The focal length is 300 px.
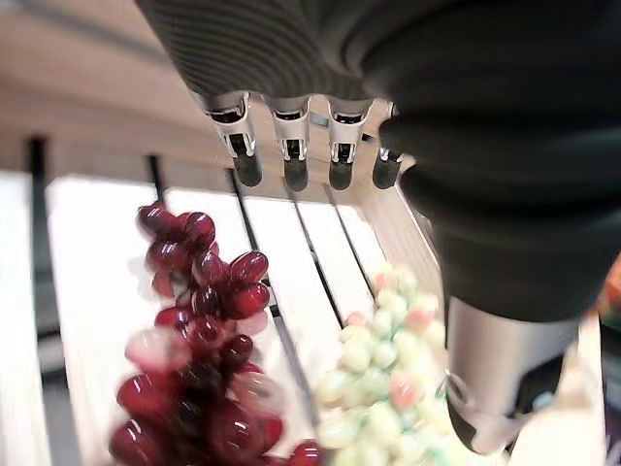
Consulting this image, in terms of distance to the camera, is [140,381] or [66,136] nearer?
[140,381]

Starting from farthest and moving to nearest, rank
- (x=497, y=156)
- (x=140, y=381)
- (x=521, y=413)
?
1. (x=140, y=381)
2. (x=521, y=413)
3. (x=497, y=156)

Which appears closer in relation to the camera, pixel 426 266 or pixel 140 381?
pixel 140 381

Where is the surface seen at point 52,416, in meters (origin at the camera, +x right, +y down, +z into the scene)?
(-0.130, 0.082, 0.150)

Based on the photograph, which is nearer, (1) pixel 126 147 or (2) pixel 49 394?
(2) pixel 49 394

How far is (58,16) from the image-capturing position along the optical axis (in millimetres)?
167

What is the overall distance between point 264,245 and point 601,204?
0.847 feet

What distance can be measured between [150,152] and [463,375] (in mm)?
272

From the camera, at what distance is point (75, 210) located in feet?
0.647

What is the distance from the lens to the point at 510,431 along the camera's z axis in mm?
75

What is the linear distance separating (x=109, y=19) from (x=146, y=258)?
14.2 centimetres

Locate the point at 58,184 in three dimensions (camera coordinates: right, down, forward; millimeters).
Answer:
(-167, -43, 198)

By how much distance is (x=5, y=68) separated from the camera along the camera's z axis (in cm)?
17.9

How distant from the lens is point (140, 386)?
0.146 meters

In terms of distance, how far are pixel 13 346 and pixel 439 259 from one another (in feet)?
0.665

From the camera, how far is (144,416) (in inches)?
5.68

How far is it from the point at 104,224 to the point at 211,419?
147 mm

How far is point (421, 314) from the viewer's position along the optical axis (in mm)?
296

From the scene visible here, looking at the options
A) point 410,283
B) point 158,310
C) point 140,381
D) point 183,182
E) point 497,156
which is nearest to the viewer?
point 497,156

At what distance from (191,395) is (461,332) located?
0.448 ft

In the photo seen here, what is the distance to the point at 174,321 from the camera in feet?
0.566

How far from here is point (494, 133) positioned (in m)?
0.044

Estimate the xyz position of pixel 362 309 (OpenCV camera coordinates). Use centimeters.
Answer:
(5.0, 6.3, 33.3)
